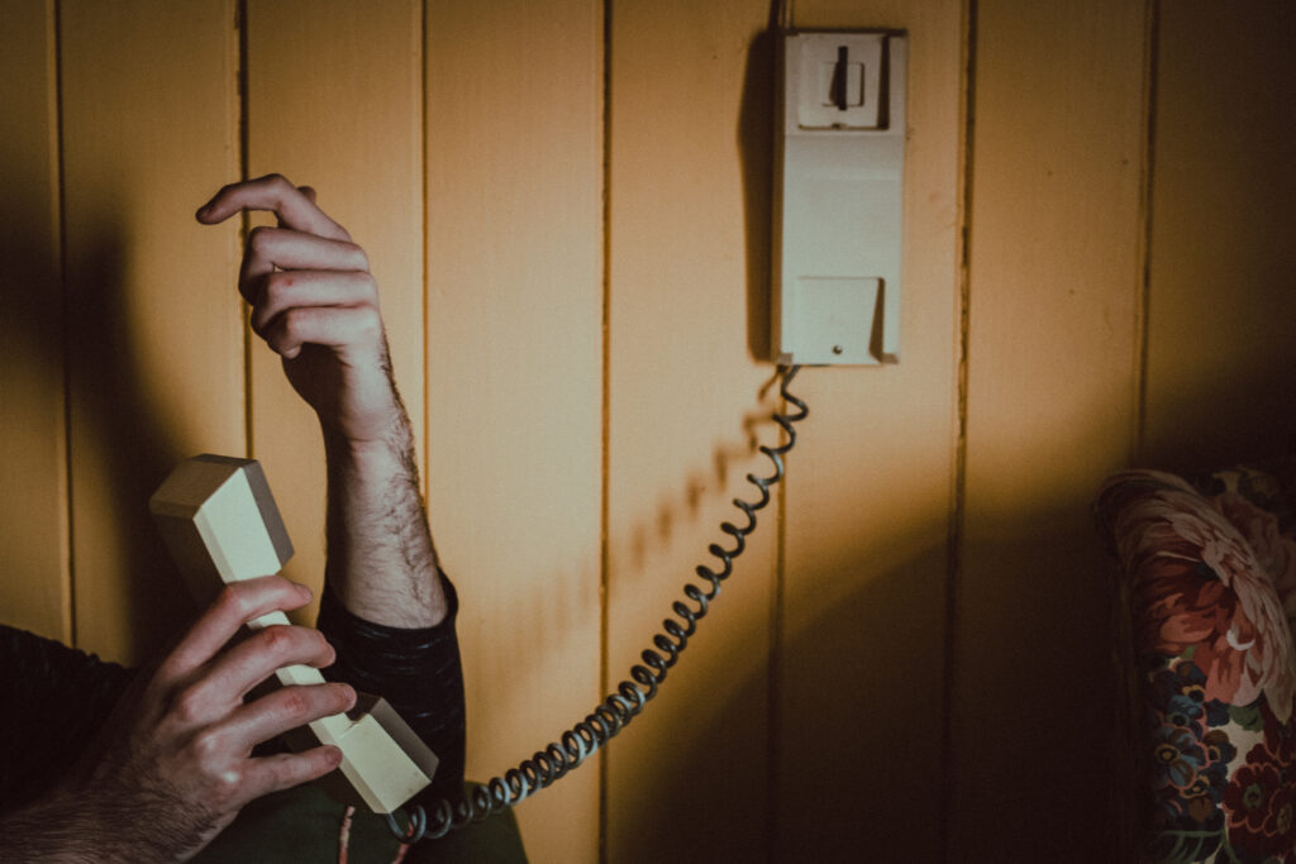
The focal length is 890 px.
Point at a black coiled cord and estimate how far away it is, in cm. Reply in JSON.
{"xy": [628, 690], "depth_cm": 57.5}
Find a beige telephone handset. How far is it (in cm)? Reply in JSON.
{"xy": [258, 545], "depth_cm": 45.4}
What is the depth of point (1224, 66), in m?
0.63
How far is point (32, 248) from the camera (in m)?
0.64
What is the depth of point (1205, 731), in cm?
42.4
